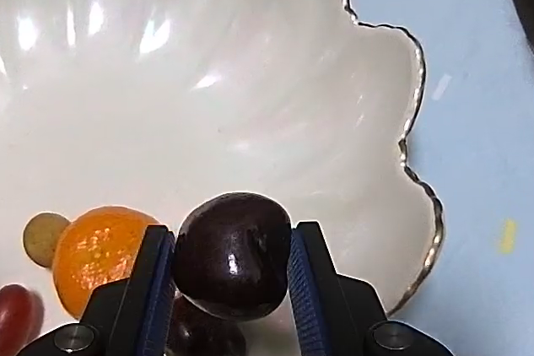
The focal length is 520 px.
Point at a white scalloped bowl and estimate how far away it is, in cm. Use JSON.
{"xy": [154, 64], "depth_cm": 24.8}
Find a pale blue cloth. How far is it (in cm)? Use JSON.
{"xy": [520, 285], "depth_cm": 16.6}
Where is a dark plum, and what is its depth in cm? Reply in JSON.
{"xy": [229, 269], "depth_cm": 10.6}
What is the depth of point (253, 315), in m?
0.11
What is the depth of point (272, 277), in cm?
10.7
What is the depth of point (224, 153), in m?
0.22
